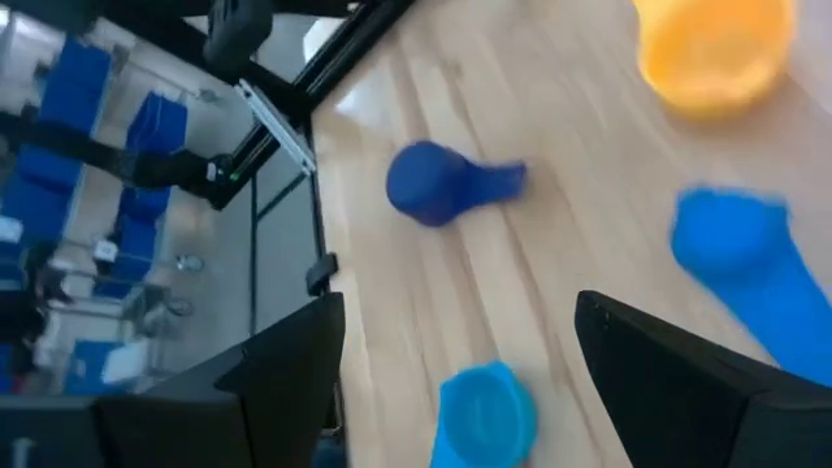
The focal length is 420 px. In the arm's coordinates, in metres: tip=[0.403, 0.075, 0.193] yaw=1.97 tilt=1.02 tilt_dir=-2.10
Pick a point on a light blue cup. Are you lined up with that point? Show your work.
Light blue cup: at (735, 241)
Spot straight below the gripper: (672, 365)
Gap right in the image ≈ 0.047 m
Gap up in the image ≈ 0.057 m
Image right, in the arm's axes = (cos(yaw), sin(yaw)) = (cos(1.97), sin(1.97)) = (-0.389, 0.921)
Image up, in the arm's axes = (-sin(yaw), cos(yaw)) = (-0.921, -0.389)
Move = gap right * image right + gap up * image up = 0.047 * (-0.389, 0.921) + 0.057 * (-0.921, -0.389) = (-0.071, 0.021) m
New position = tip + move = (0.403, 0.075) + (-0.071, 0.021) = (0.332, 0.096) m
Distance to move = sqrt((-0.071)^2 + 0.021^2) = 0.074 m
Lined up (within 0.02 m)? 0.074 >= 0.02, so no
